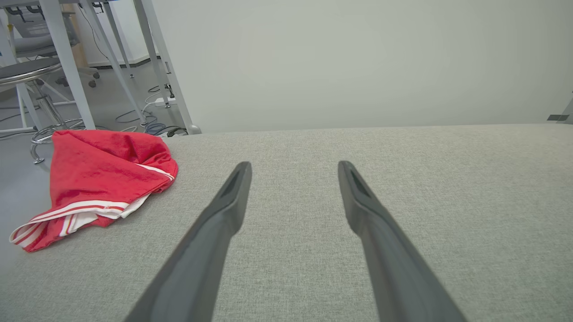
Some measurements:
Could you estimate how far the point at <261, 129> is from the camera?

approx. 28in

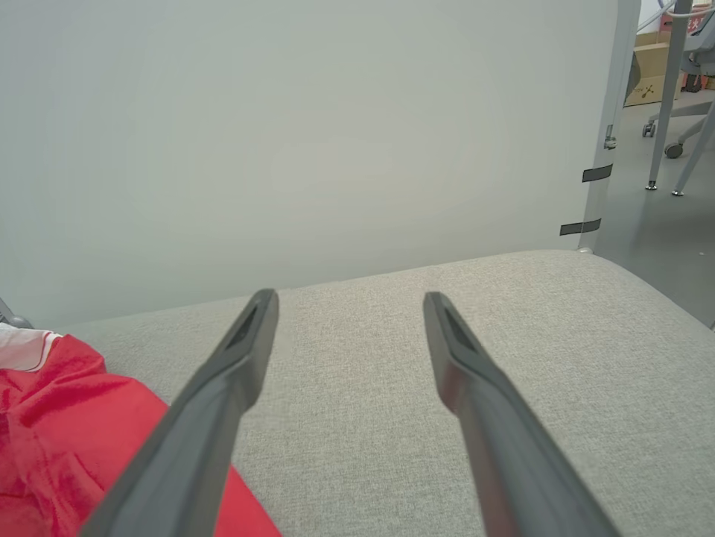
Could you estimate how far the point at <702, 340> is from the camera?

approx. 12in

